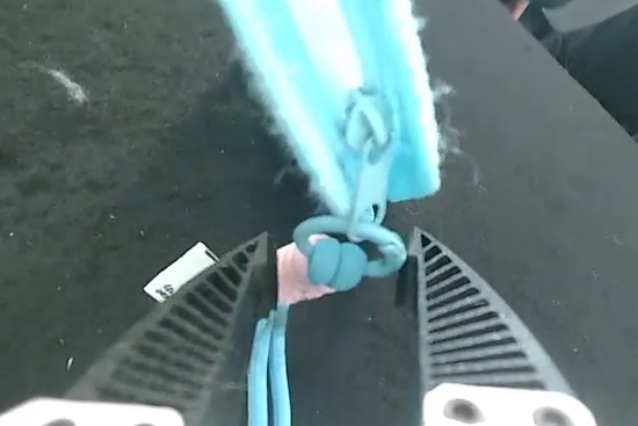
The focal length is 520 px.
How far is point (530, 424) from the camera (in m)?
0.08
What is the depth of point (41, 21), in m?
0.25
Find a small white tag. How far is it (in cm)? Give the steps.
Position in the image: (181, 271)
Edge pixels: (150, 296), (210, 249)
Span in the image = √((210 − 150)² + (296 − 249)²) = 76 px
Physical span ≈ 3.0 cm
Depth = focal length × physical span ÷ span in the image = 520 × 3.0 ÷ 76 = 20.5 cm
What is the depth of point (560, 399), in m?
0.08
